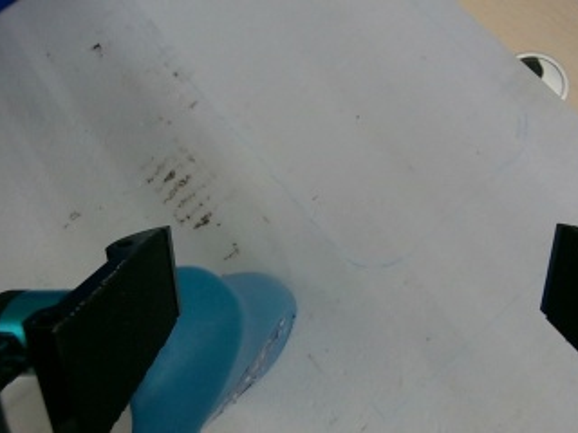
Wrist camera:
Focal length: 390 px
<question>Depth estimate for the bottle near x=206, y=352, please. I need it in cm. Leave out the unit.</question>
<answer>13.4</answer>
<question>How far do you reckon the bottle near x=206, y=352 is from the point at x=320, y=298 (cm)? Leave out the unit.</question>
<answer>15.4</answer>
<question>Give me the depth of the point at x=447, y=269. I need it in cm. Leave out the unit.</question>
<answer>27.1</answer>
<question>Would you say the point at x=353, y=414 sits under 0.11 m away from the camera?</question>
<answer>No.</answer>
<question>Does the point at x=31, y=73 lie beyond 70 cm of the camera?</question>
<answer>No.</answer>
